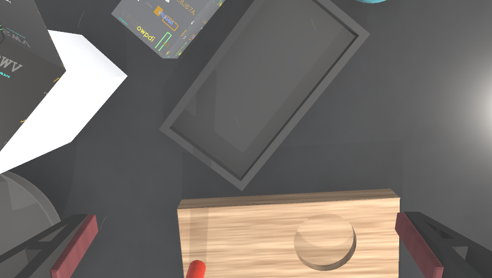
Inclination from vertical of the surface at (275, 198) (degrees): 0
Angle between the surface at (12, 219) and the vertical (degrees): 90
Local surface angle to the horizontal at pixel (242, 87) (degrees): 0
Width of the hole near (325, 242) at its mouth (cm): 5.5
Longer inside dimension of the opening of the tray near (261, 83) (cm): 15.5
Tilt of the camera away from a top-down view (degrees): 12
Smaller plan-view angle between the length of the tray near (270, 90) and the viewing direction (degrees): 33
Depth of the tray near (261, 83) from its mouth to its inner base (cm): 1.2
